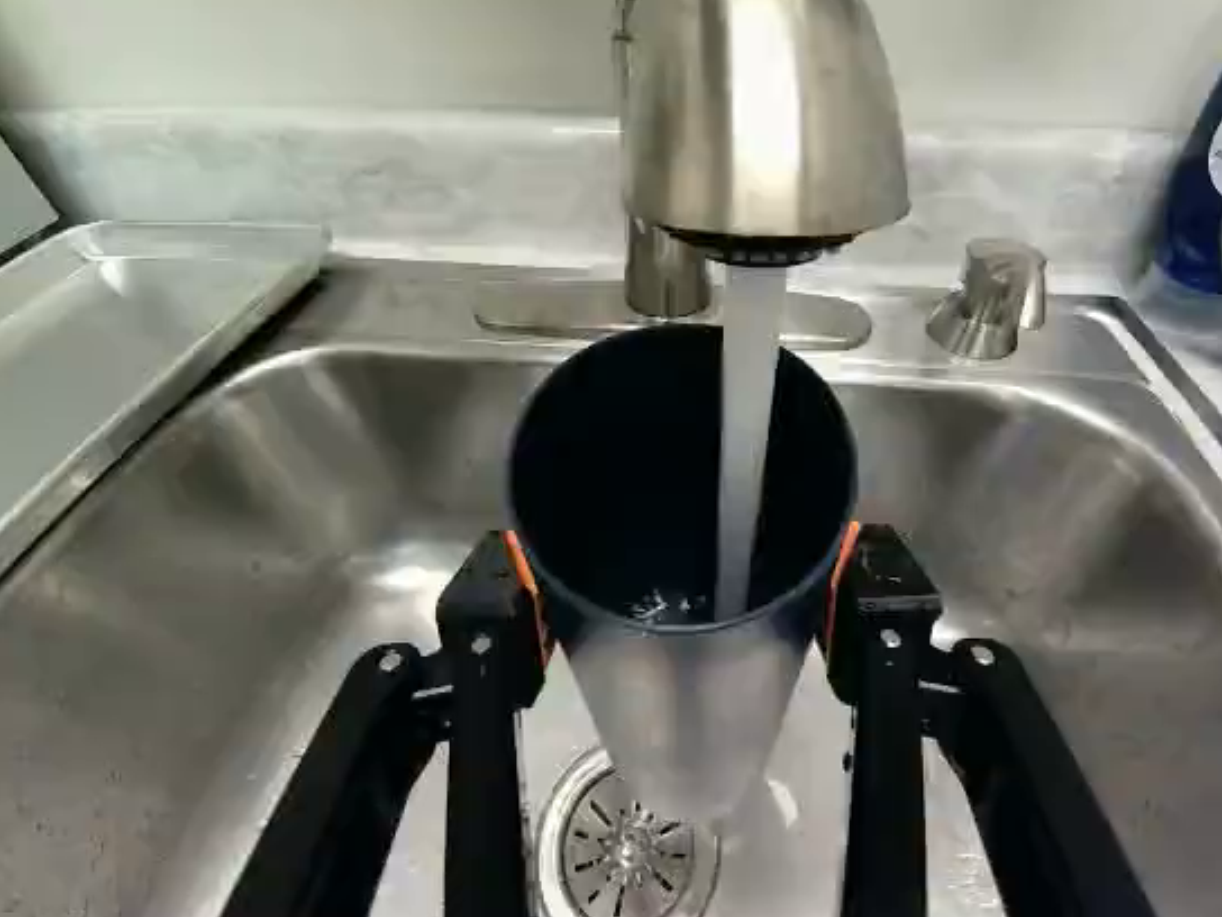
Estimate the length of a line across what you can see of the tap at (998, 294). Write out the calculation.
Real size ≈ 7.1 cm
Endpoints: (966, 358), (1024, 246)
Size in the image = √((1024 - 966)² + (358 - 246)²) = 126 px
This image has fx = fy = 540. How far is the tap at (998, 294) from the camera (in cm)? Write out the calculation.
Depth = focal length × real size / size in the image = 540 × 7.1 / 126 = 30.4 cm
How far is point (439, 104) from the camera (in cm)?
38.4
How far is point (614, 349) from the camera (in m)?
0.142
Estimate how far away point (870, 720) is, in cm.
10.6
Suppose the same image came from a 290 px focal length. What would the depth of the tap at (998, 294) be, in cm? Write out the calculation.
Depth = focal length × real size / size in the image = 290 × 7.1 / 126 = 16.3 cm
